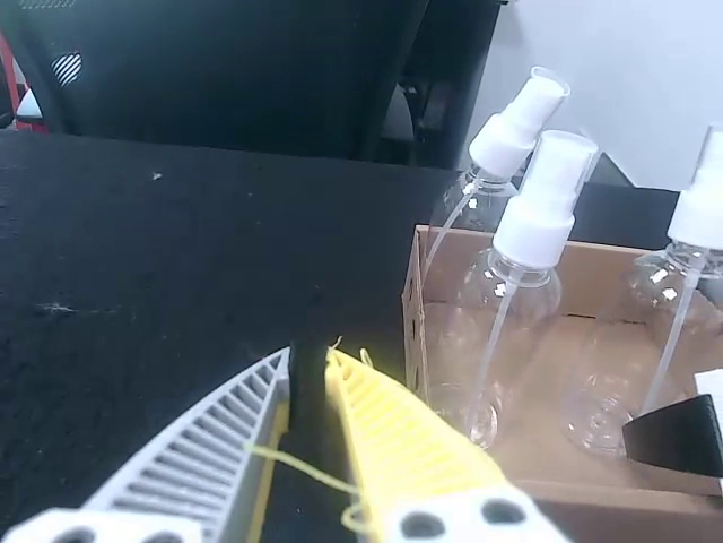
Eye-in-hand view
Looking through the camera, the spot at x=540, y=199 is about 16.4 cm away.
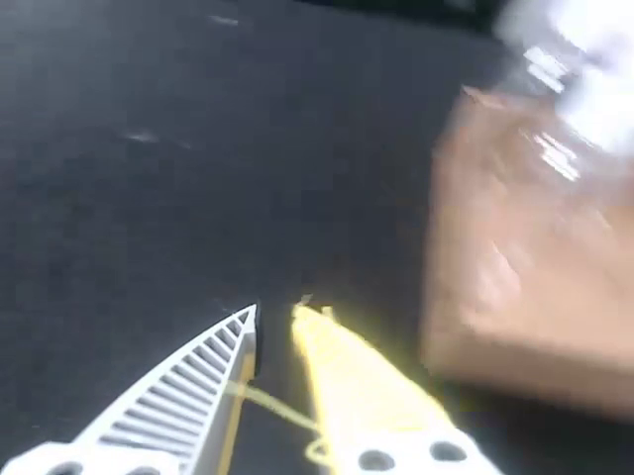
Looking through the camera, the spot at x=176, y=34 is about 34.0 cm away.
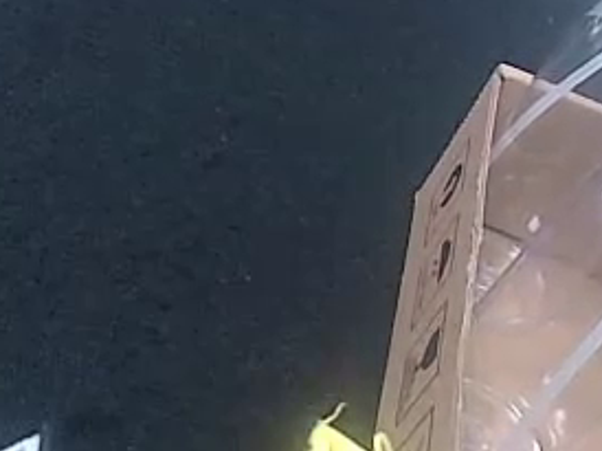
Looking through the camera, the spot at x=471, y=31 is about 38.7 cm away.
